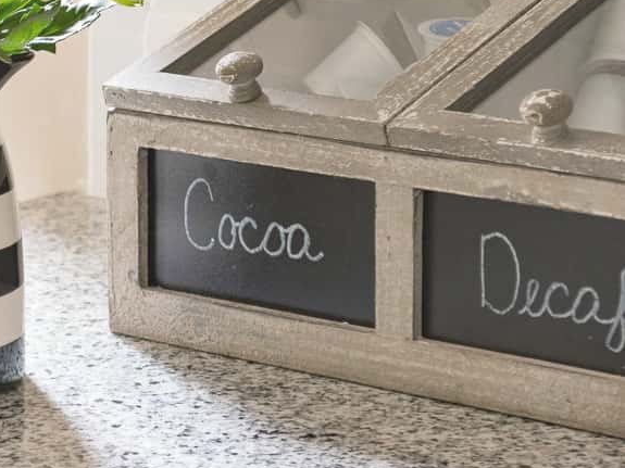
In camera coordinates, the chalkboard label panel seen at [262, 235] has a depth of 1162 millimetres.
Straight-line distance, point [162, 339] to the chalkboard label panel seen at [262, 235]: 86 millimetres.
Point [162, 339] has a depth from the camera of 1209 millimetres.
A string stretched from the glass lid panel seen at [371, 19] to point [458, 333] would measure 186 millimetres.
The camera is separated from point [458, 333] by 1112 millimetres.
